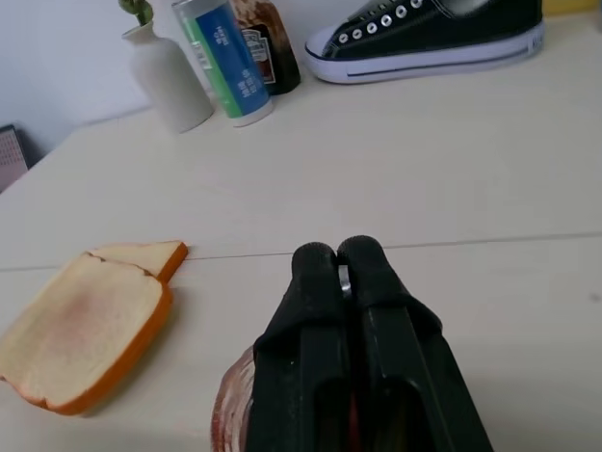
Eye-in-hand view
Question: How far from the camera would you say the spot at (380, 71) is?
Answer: ~0.428 metres.

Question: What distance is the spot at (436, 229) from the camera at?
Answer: ~0.243 metres.

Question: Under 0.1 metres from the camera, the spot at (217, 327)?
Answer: Nope.

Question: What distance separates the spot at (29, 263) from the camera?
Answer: ~0.427 metres.

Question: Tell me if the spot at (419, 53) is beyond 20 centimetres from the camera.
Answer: Yep.

